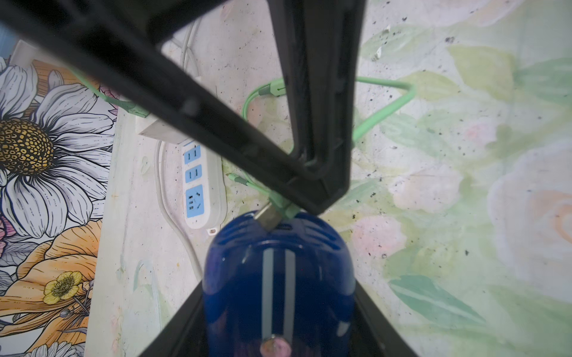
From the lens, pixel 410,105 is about 0.165 meters away.
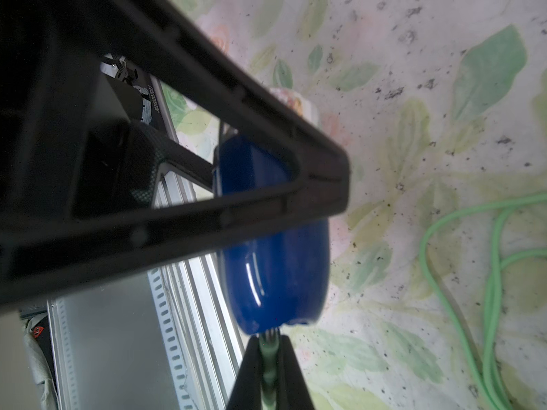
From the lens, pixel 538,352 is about 0.127 meters away.
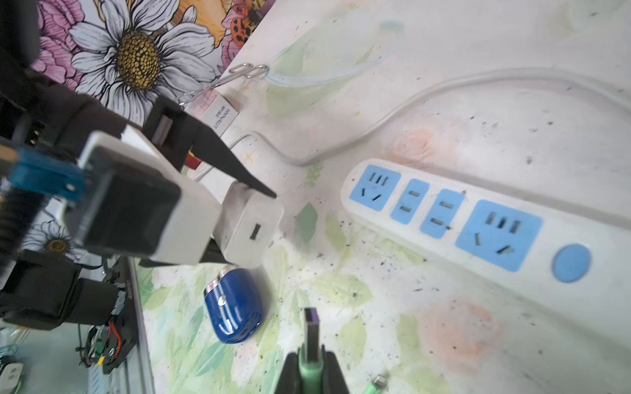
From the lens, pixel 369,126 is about 0.298 meters away.
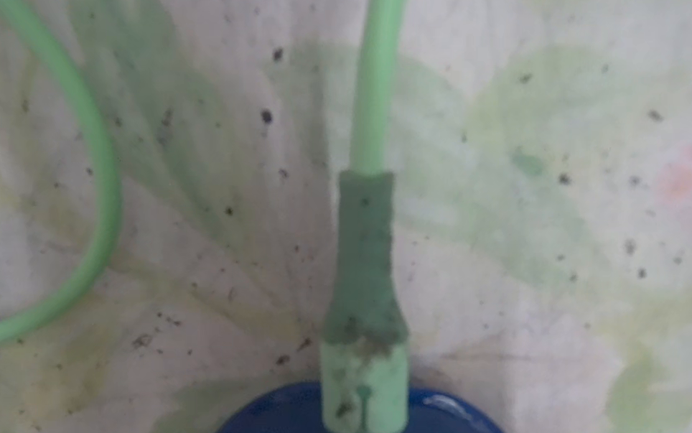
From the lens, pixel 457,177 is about 0.078 meters away.
